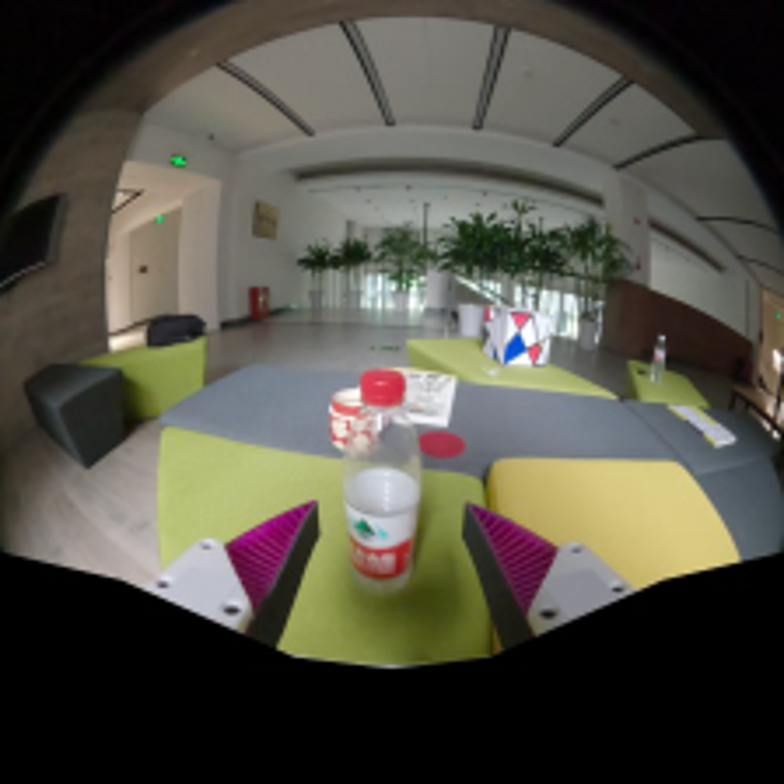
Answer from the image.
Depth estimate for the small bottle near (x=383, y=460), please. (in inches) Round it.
9 in.
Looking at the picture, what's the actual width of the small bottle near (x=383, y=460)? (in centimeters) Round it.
6 cm.
